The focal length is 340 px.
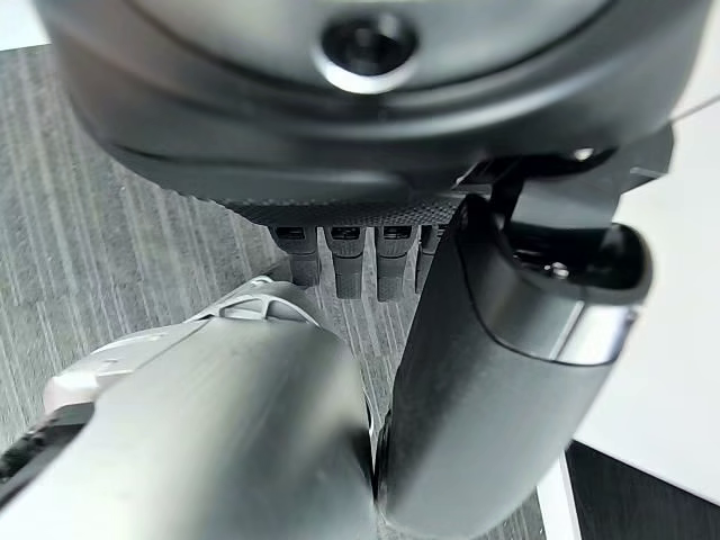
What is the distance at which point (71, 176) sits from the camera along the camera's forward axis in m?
0.56

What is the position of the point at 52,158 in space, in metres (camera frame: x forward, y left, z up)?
(0.550, 0.527, 0.204)

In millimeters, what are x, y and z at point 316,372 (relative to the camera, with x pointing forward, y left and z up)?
(104, 18, -27)

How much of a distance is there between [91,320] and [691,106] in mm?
843

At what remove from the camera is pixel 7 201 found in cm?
54.0

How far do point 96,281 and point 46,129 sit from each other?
0.842 ft

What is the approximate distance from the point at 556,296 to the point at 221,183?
0.192ft

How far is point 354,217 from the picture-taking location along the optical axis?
0.313ft

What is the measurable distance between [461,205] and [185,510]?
0.256 ft

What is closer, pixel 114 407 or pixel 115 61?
pixel 115 61

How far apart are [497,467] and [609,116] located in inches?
2.58

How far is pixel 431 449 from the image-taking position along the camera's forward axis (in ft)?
0.24

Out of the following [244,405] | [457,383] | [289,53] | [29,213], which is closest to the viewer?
[289,53]

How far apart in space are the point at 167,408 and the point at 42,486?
0.02m

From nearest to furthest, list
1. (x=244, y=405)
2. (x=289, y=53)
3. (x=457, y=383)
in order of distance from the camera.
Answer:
(x=289, y=53), (x=457, y=383), (x=244, y=405)

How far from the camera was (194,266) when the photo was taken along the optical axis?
593 mm

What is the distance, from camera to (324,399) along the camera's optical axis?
98 mm

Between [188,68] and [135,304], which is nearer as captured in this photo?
[188,68]

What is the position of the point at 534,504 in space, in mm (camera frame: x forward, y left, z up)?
(741, -343, -479)

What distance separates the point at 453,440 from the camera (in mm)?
70

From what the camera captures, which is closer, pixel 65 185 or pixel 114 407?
pixel 114 407

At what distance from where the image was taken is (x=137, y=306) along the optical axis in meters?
0.58

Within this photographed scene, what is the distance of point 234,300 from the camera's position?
16.5cm
